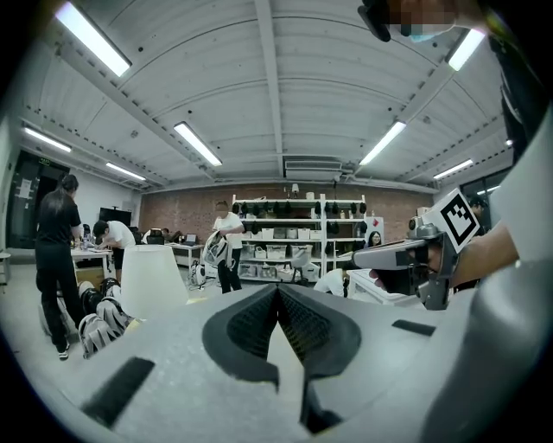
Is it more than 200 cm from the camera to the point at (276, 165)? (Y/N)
Y

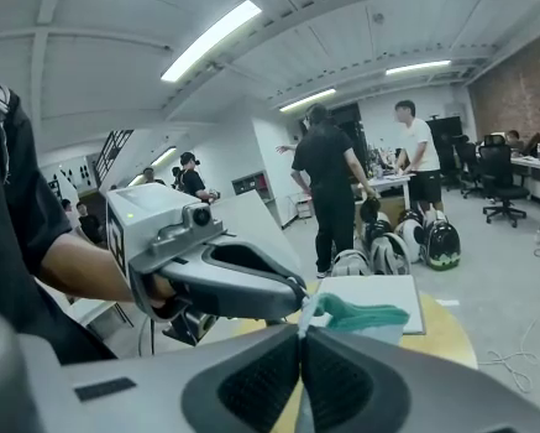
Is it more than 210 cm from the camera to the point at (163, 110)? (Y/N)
Y

